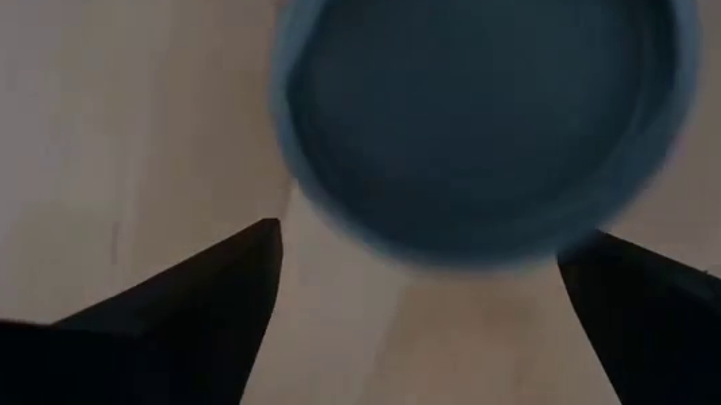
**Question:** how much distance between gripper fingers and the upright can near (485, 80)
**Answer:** about 1.9 inches

